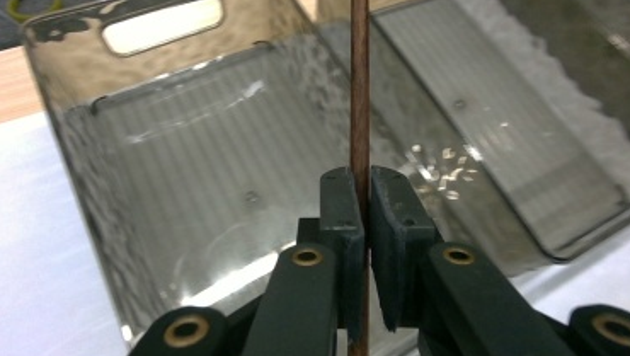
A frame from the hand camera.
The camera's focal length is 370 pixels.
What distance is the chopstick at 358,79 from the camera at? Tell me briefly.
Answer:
97 mm from the camera.
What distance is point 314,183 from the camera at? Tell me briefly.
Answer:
263 mm from the camera.
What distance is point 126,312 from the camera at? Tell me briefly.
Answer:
157 mm from the camera.
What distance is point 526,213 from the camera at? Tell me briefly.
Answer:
263 mm from the camera.
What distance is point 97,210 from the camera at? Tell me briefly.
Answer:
186 mm from the camera.
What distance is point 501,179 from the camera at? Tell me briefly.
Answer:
274 mm from the camera.
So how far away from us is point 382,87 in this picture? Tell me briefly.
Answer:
255 mm from the camera.
